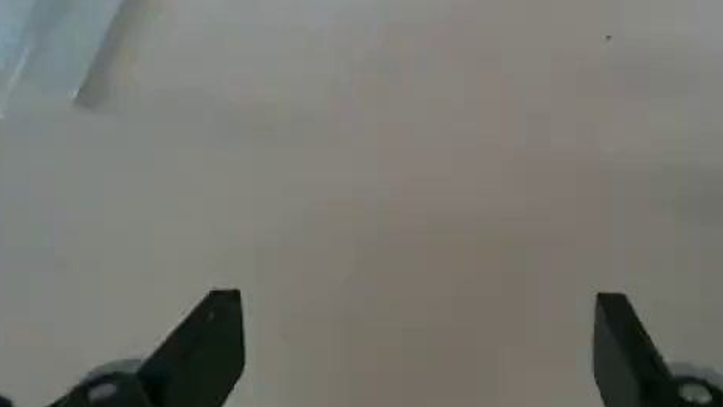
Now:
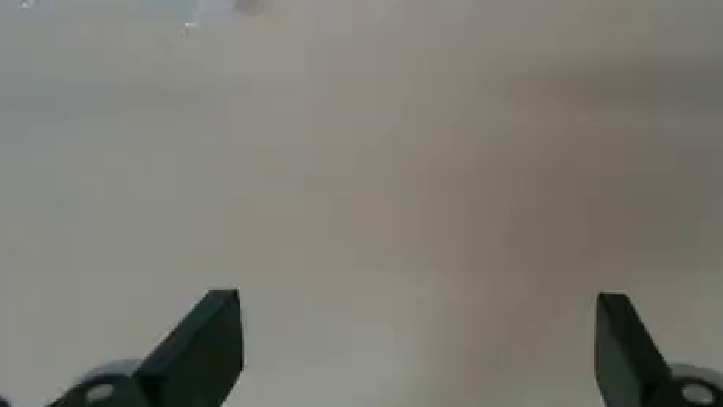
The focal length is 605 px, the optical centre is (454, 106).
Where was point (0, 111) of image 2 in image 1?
out of view
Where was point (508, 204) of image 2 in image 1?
[311, 331]
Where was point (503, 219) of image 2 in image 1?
[305, 347]
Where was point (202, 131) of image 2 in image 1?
[27, 210]
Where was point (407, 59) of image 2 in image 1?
[228, 172]
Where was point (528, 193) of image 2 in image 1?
[331, 324]
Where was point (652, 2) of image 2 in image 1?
[463, 154]
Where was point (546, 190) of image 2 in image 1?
[350, 323]
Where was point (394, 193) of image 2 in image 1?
hidden
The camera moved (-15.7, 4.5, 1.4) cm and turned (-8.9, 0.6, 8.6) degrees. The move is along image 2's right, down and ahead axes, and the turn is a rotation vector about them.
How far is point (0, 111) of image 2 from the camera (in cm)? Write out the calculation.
Match in image 1: out of view, so can't triangulate
Estimated depth ≈ 54.4 cm
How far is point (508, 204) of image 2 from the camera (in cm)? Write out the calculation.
Match in image 1: (311, 331)
Lens distortion: small
With the camera's turn undone = (311, 331) rotated by (8.9, -0.6, -8.6) degrees = (338, 248)
Shift in x = 338 - 508 = -170 px
Pixels from centre = 338 - 454 = -116 px
Depth = (focal length * move right - pixels from centre * move ahead) / shift = (605 * (-15.7) - (-116) * 1.4) / (-170) = (-9498.5 - (-162.4)) / (-170) = -9336.1 / (-170) = 54.9 cm
